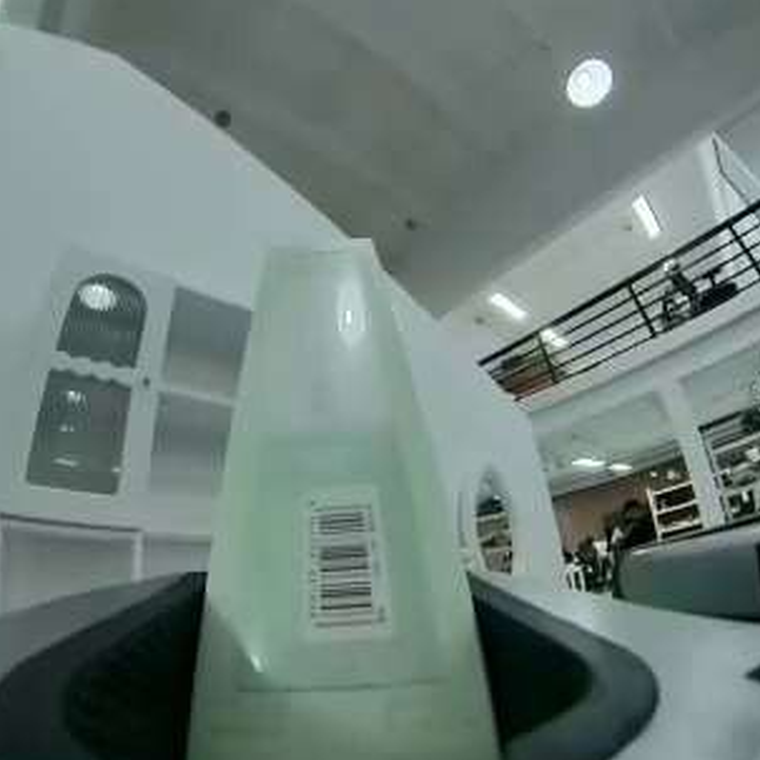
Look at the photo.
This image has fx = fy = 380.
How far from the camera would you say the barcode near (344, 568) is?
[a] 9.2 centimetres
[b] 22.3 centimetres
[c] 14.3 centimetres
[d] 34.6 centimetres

[a]

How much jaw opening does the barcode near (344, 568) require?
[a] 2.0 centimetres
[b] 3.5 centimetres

[a]

